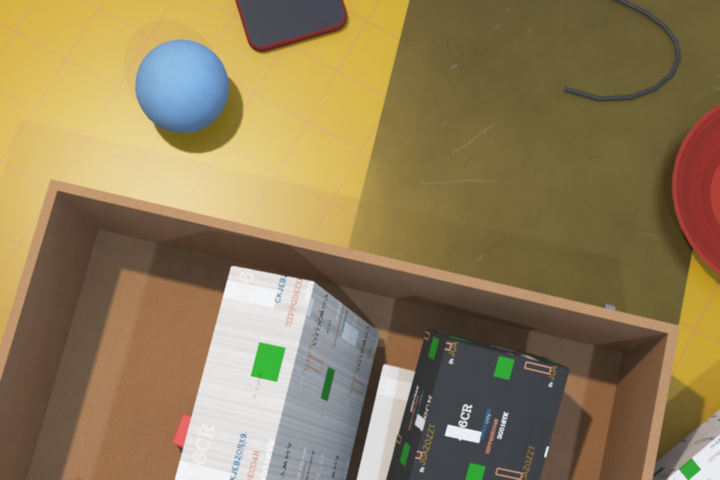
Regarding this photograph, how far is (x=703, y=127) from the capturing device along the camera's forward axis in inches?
32.06

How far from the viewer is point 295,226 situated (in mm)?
819

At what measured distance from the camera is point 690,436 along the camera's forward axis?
782 mm

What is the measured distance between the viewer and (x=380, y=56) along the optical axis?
33.29 inches

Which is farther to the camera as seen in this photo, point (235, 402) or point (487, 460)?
point (487, 460)

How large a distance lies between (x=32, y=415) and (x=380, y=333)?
0.25 metres

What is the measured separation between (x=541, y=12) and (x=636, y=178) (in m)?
0.15

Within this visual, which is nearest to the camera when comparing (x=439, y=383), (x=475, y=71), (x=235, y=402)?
(x=235, y=402)

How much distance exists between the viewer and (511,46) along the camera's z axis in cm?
84.7

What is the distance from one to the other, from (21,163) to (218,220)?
21.4 cm

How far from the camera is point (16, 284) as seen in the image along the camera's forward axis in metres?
0.81

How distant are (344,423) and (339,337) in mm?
75

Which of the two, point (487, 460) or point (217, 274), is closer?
point (487, 460)

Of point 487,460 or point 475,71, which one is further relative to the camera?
point 475,71

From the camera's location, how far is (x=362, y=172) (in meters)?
0.83

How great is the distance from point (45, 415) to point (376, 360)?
236 mm

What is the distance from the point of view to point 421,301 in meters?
0.79

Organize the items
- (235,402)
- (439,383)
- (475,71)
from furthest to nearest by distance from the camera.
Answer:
1. (475,71)
2. (439,383)
3. (235,402)

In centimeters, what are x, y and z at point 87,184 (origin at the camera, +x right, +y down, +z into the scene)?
(-20.1, -4.1, 82.4)

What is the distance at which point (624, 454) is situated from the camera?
2.375 feet

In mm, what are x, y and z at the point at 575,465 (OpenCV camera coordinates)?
(151, 158, 783)

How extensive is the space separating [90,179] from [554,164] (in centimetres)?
34.3

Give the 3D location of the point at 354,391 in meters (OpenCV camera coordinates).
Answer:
(-0.004, 0.102, 0.750)
